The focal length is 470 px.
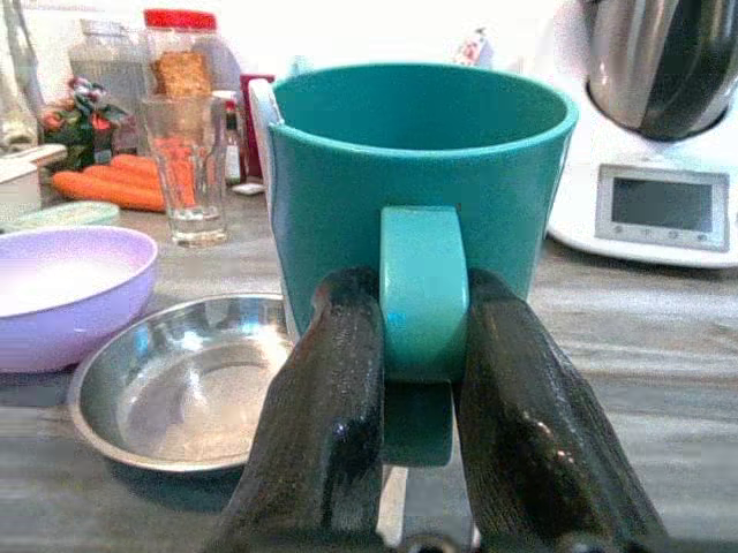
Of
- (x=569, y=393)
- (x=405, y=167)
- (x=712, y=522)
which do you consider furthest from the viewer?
(x=712, y=522)

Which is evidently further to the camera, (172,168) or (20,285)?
(172,168)

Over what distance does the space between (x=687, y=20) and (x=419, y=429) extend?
20.41 inches

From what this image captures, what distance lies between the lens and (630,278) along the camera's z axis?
456 millimetres

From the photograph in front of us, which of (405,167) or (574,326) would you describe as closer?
(405,167)

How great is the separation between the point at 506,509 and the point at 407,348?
2.7 cm

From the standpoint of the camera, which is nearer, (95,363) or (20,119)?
(95,363)

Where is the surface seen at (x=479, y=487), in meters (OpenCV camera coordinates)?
(0.017, 0.033, 0.072)

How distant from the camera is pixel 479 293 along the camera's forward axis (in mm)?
81

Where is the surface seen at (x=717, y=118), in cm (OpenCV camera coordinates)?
(36.5, -16.0, 48.9)

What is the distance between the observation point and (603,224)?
470mm

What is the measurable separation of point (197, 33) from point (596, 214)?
24.56 inches

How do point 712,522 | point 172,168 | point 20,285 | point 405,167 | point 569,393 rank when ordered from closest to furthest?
point 569,393
point 405,167
point 712,522
point 20,285
point 172,168

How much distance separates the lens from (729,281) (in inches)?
17.93

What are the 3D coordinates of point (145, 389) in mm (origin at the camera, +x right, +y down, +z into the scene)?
(-128, 69, 269)

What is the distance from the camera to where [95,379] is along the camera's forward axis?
253mm

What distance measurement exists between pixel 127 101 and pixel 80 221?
41.4 cm

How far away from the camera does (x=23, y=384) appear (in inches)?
10.83

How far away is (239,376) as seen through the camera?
285 mm

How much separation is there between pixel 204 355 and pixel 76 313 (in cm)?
7.5

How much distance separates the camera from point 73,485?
215 mm

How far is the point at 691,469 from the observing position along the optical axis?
0.778ft

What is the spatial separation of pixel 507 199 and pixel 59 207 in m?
0.50
